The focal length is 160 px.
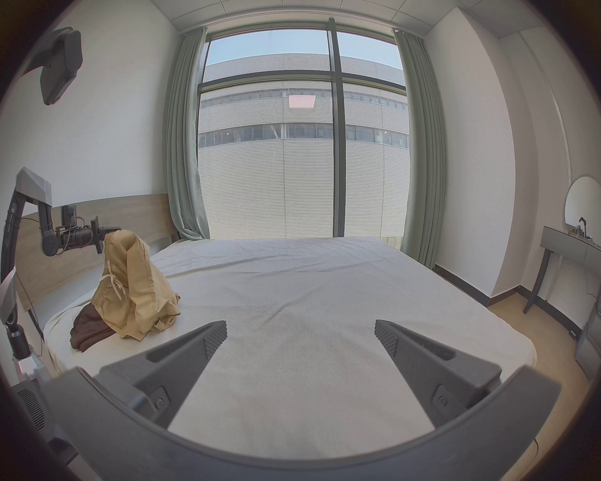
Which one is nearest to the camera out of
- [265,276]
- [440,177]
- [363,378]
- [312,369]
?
[363,378]

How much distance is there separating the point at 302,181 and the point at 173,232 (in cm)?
134.3

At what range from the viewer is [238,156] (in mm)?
1382

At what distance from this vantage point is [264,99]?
1257mm

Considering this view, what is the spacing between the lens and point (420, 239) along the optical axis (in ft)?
4.60

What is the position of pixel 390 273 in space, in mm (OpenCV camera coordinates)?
(453, 168, 754)

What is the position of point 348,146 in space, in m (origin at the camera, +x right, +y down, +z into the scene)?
(0.440, -0.872, 1.342)

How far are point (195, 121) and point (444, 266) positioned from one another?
292.6 centimetres

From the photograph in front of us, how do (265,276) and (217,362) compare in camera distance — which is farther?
(265,276)

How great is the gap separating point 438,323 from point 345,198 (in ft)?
4.05

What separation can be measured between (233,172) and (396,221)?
1684 mm

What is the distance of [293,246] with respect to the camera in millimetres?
1228

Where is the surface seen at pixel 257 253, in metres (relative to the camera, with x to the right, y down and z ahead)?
(-0.298, 0.088, 1.077)

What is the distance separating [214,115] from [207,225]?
44.56 inches

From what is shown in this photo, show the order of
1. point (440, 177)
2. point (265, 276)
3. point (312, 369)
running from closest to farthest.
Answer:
point (312, 369) → point (265, 276) → point (440, 177)

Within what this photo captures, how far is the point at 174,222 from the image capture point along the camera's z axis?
128.5cm

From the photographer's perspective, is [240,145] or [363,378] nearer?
[363,378]

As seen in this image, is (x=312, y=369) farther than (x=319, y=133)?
No

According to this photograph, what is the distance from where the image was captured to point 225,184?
1.44 meters

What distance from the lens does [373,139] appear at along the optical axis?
1.32m

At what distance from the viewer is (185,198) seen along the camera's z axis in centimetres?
128.5

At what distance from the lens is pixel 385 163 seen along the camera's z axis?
137.8cm

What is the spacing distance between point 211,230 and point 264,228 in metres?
0.56
